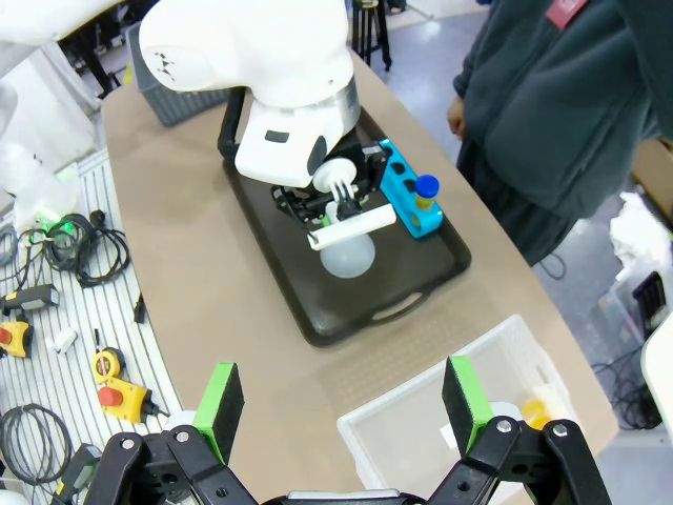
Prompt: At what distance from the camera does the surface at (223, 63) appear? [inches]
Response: 9.9in.

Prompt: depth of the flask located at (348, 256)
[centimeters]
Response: 54.4cm.

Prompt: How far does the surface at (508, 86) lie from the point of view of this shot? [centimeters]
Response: 56.4cm.

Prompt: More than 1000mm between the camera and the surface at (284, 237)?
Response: Nope.

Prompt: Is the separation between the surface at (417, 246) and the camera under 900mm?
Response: Yep.

